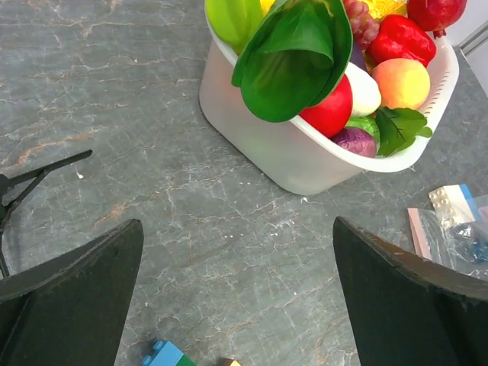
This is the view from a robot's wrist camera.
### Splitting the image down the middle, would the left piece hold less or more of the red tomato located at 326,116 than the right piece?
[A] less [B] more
A

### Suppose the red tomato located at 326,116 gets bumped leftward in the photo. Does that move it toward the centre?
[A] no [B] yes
B

